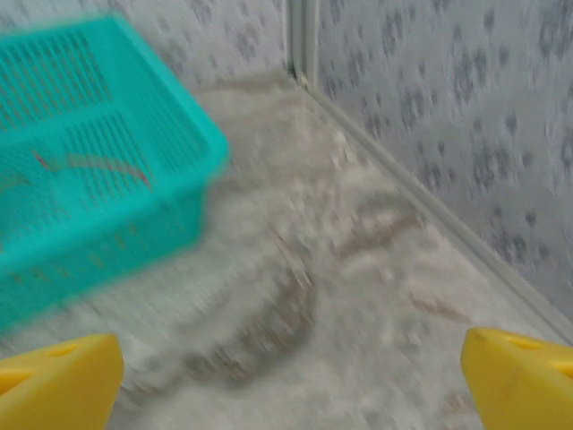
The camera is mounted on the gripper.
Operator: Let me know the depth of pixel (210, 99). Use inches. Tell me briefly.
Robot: Close to 19.5 in.
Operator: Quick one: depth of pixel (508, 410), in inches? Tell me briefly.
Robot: 3.0 in or so.
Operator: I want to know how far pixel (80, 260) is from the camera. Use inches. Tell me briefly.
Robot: Looks like 9.1 in.
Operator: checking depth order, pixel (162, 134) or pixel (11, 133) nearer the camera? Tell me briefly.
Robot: That's pixel (162, 134).
